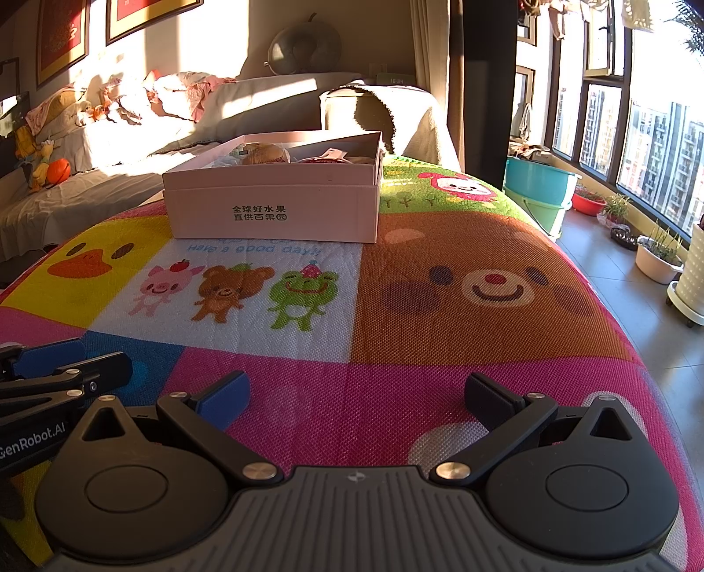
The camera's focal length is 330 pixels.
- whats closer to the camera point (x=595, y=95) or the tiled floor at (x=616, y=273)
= tiled floor at (x=616, y=273)
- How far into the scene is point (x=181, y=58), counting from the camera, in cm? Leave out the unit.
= 120
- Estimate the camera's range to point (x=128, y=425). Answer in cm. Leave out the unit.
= 6
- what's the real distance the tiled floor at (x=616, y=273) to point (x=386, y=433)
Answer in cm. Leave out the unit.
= 177
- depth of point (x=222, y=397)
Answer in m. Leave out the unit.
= 0.11
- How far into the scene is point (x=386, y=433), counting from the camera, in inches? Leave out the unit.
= 5
